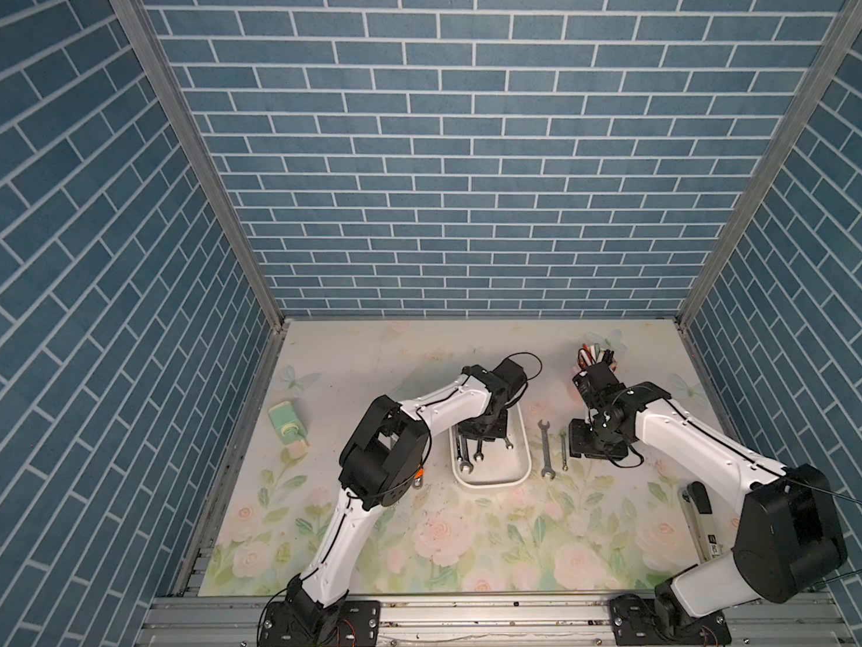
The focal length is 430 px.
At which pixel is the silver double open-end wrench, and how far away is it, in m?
(547, 471), 0.933 m
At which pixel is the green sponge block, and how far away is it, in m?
(287, 424), 0.934 m
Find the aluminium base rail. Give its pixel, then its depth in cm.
(493, 626), 76.1 cm
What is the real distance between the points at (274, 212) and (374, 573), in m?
0.823
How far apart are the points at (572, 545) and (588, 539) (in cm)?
3.4
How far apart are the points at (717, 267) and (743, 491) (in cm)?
82.9
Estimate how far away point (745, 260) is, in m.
1.021
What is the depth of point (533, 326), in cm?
124.1
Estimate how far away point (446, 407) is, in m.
0.638
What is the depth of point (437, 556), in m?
0.828
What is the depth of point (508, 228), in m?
1.037
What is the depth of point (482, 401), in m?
0.711
